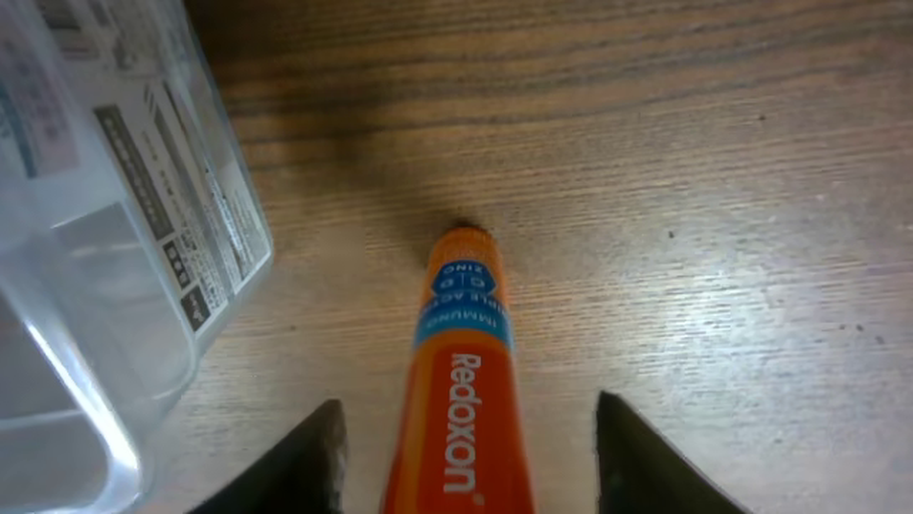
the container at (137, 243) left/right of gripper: Left.
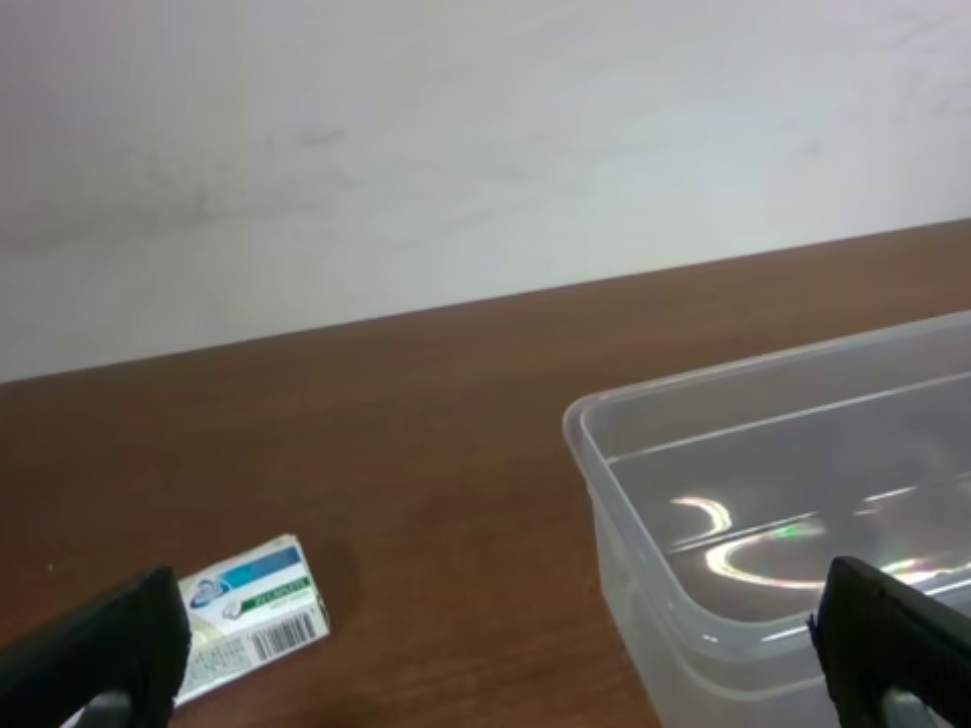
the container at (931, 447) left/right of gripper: Right.
